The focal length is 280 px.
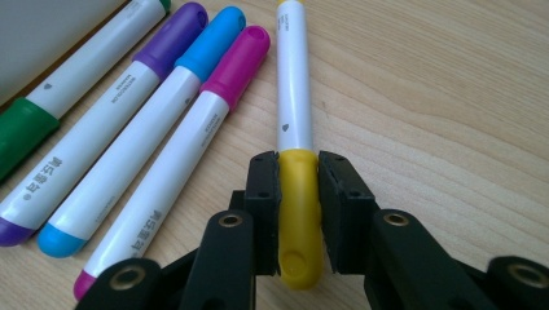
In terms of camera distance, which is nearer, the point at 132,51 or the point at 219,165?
the point at 219,165

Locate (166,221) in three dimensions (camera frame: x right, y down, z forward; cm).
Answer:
(-4.3, 2.7, 11.4)

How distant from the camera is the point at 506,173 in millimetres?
120

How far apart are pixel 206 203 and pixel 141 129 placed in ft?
0.133

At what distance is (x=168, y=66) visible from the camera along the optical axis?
0.439 feet

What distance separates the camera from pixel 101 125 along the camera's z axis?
11.9 centimetres

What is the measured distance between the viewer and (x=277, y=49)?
0.411ft

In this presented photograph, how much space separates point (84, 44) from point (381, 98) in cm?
14.6

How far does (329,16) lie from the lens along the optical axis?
160mm

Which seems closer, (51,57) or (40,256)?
(40,256)

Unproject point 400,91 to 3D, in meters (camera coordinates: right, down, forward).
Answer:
(0.063, -0.032, 0.138)

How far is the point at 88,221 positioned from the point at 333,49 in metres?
0.138

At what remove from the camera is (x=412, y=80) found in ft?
0.461

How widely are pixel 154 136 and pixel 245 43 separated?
0.197 feet

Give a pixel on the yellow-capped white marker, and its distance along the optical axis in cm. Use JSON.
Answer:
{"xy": [294, 97], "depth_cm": 10.5}

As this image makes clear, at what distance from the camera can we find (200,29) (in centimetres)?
14.6

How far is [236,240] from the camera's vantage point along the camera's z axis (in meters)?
0.062

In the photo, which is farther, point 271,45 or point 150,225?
point 271,45
